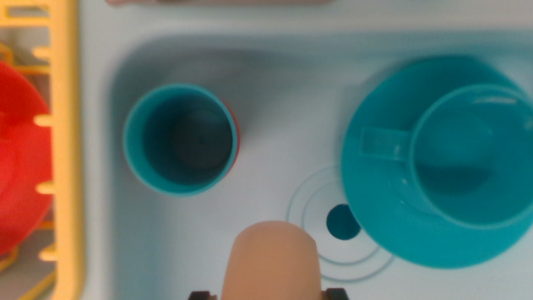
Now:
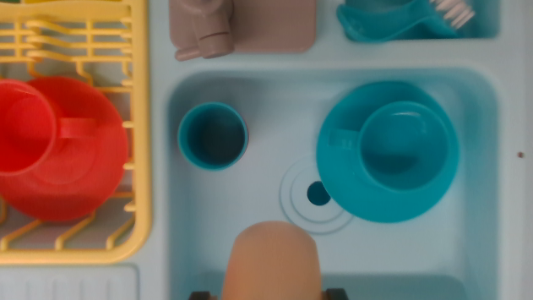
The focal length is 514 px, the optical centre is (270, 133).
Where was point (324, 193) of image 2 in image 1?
[352, 221]
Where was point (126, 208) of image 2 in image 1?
[42, 256]
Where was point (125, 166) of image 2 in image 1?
[41, 188]
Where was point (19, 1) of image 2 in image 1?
out of view
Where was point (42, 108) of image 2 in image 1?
out of view
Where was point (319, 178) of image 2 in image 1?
[345, 200]
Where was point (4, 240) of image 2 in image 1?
out of view
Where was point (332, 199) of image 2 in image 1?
[363, 231]
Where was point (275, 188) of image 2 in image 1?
[281, 213]
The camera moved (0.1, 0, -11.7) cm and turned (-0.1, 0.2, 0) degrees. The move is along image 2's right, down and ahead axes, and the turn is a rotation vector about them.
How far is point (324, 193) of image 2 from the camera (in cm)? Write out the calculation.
In image 1: (352, 221)
Lens distortion: small
Without the rotation = (352, 221) rotated by (0.1, -0.2, 0) degrees = (350, 220)
Parallax in y = 220 - 193 = 27 px
Pixels from centre = 220 - 133 = 87 px
Depth = (focal length · move down - pixels from centre · move ahead) / parallax = (514 · 0 - 87 · (-11.7)) / 27 = (0 - (-1017.9)) / 27 = 1017.9 / 27 = 37.7 cm
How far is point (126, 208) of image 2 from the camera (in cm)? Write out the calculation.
In image 1: (42, 256)
Lens distortion: small
Without the rotation = (42, 256) rotated by (0.1, -0.2, 0) degrees = (40, 255)
Parallax in x = 40 - 126 = -86 px
Pixels from centre = 40 - 270 = -230 px
Depth = (focal length · move right - pixels from centre · move ahead) / parallax = (514 · 0.1 - (-230) · (-11.7)) / (-86) = (51.4 - 2691) / (-86) = -2639.6 / (-86) = 30.7 cm
